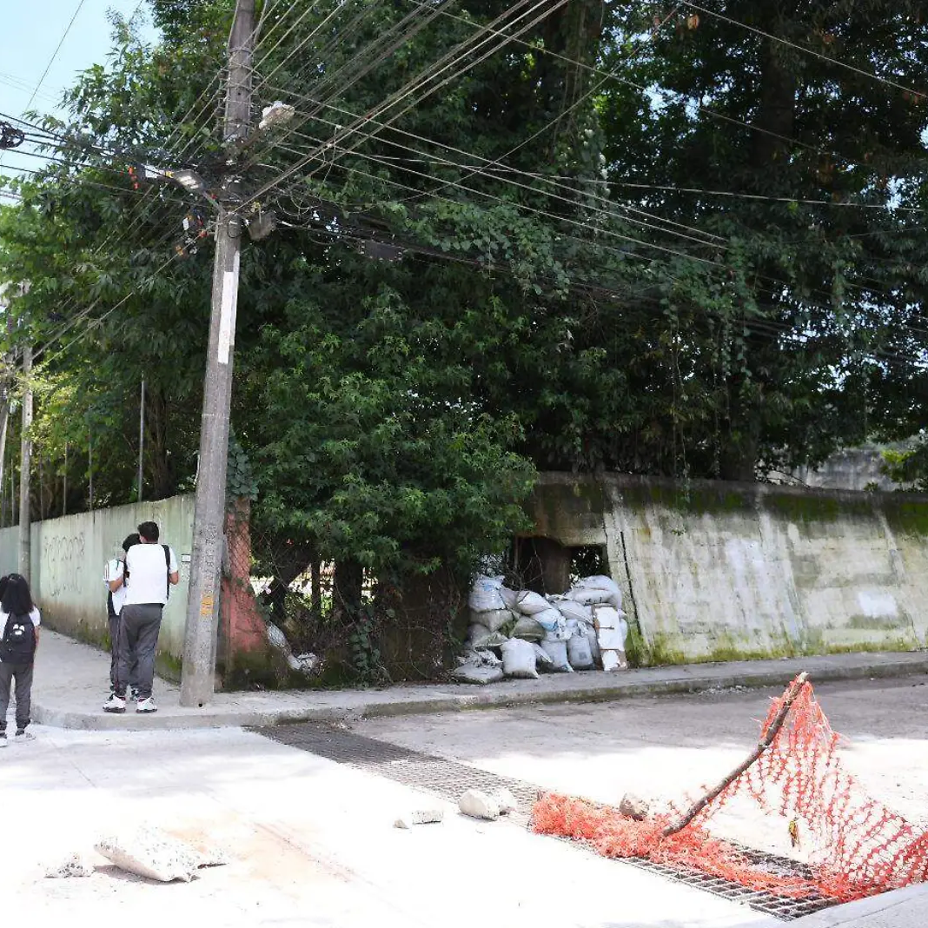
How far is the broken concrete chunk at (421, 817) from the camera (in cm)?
644.5
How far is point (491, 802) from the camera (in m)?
6.609
